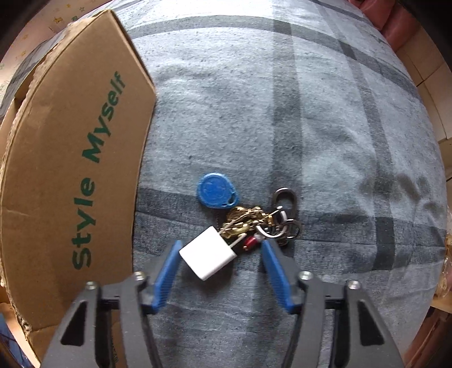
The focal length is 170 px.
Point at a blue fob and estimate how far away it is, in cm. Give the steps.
Location: (215, 191)
Endpoints: (196, 190), (236, 191)
Apparent size = sqrt((236 - 196)^2 + (191 - 190)^2) = 40 px
Real size ≈ 3.0 cm
Distance = focal length * real size / apparent size = 170 * 3.0 / 40 = 12.8 cm
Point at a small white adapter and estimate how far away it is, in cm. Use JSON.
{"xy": [207, 256], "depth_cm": 11.1}
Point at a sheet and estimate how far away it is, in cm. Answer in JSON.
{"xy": [325, 113], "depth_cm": 13.5}
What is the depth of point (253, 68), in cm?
14.6
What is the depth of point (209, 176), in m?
0.132
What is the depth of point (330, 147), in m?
0.130
